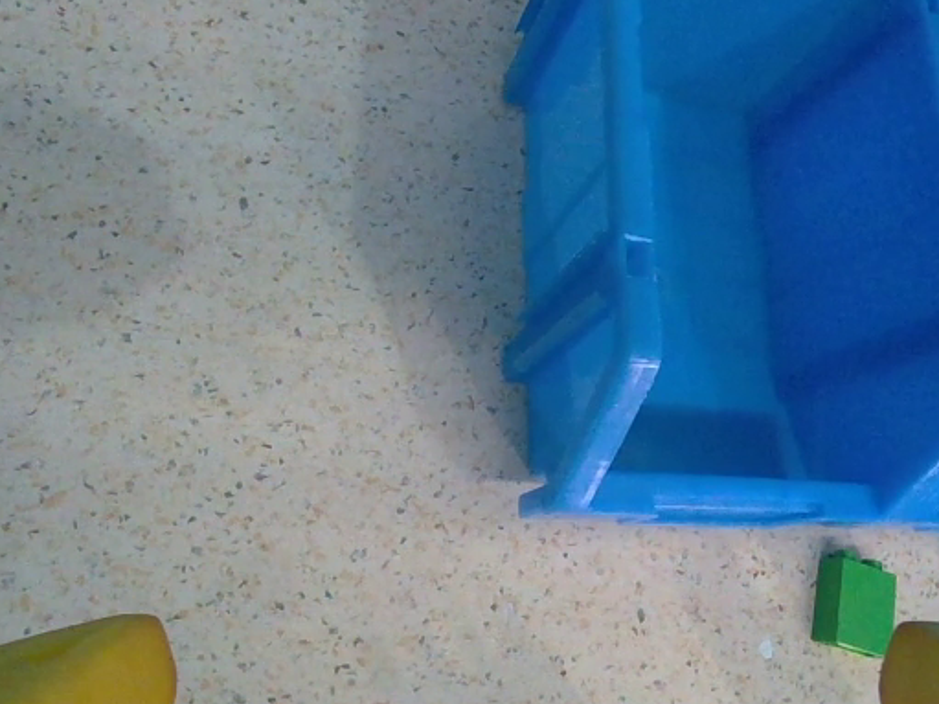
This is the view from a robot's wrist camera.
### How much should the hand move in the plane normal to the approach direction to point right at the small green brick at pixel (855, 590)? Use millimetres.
Right 149 millimetres, down 150 millimetres

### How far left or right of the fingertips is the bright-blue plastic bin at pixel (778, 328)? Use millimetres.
Right 124 millimetres

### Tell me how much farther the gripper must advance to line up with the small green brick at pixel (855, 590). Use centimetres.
18.0 centimetres

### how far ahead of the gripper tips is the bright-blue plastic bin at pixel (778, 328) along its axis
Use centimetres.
26.5 centimetres

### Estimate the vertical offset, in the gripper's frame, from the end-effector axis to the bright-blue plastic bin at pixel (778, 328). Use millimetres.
Down 58 millimetres

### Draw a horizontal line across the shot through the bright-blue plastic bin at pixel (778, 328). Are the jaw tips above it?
No

